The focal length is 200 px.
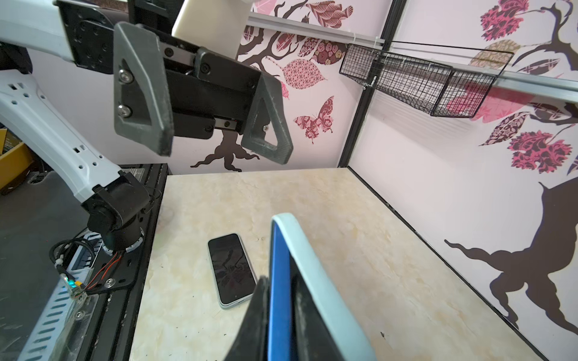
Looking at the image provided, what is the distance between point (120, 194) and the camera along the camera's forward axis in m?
0.353

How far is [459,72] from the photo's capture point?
50.0cm

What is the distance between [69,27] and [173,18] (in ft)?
0.482

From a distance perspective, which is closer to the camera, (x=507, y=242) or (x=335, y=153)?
(x=507, y=242)

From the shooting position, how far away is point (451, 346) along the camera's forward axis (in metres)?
0.377

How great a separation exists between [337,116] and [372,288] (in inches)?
23.38

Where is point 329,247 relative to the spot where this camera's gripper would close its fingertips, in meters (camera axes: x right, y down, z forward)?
(0.122, 0.126, 0.427)

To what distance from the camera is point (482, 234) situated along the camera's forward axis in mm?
501

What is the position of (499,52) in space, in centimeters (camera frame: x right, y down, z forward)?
(48.6, -25.2, 44.8)

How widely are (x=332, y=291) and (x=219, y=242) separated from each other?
439 mm

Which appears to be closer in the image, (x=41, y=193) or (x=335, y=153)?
(x=41, y=193)

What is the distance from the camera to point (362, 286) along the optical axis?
44.8cm

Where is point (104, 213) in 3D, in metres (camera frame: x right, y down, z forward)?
(-0.295, 0.062, 0.336)

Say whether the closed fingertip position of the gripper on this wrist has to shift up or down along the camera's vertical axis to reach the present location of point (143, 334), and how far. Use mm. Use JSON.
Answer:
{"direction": "down", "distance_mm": 187}

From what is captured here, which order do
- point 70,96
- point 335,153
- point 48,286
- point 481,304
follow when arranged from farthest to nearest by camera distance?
point 335,153 → point 70,96 → point 481,304 → point 48,286

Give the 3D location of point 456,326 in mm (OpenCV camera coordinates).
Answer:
(353, 288, 408)

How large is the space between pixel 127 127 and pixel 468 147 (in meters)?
0.702

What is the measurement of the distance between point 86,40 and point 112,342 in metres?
0.382

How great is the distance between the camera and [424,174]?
625 millimetres

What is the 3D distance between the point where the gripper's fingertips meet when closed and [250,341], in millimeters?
37

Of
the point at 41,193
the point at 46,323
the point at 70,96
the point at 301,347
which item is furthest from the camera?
the point at 70,96

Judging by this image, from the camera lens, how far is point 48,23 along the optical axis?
213mm

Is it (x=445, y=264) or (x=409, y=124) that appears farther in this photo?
(x=409, y=124)

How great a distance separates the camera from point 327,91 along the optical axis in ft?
2.486

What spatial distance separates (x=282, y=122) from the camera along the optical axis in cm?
15.4

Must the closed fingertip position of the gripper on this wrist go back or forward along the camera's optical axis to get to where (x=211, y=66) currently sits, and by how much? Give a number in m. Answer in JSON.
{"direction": "forward", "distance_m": 0.062}

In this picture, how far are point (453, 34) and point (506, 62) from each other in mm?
170
